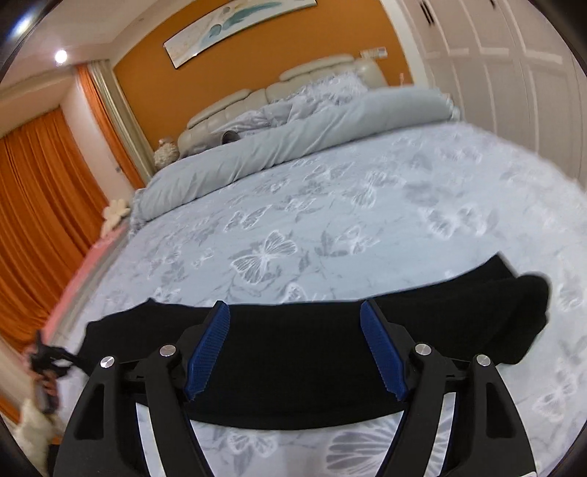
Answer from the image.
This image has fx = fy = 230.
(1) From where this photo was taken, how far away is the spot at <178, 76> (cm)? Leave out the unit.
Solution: 153.6
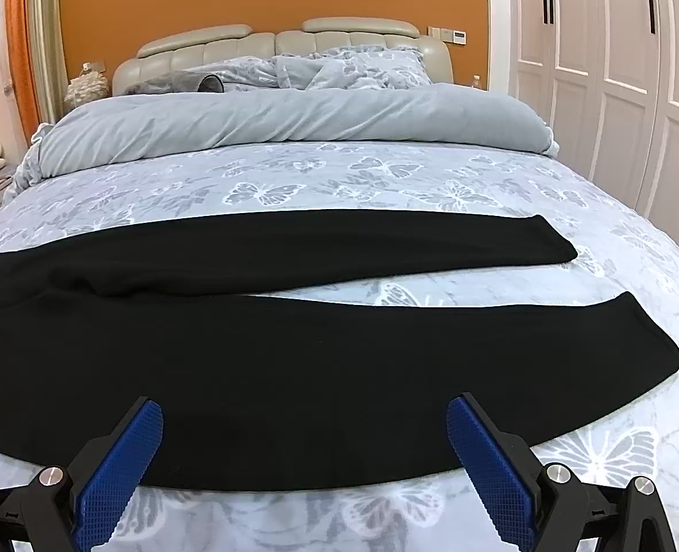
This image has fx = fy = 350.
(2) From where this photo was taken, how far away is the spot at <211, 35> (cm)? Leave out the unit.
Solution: 151.7
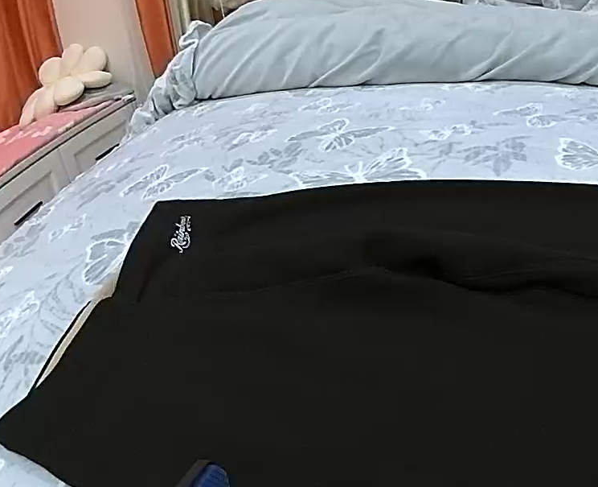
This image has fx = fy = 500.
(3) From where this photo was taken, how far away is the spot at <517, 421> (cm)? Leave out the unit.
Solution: 22.9
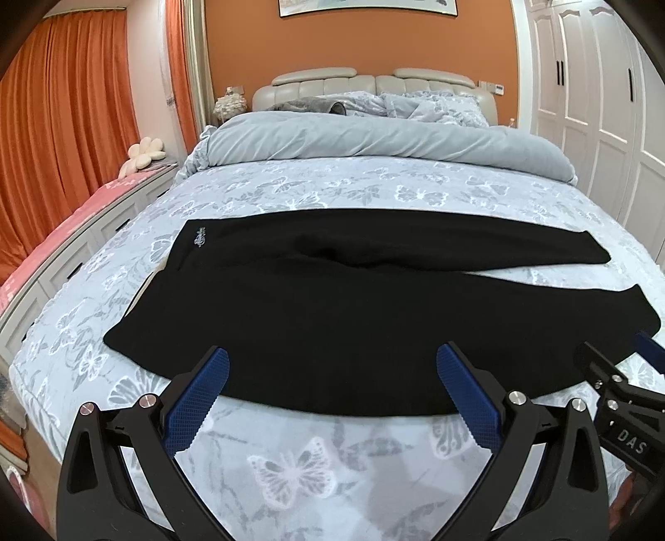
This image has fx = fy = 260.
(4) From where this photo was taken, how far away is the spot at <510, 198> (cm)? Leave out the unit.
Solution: 55.2
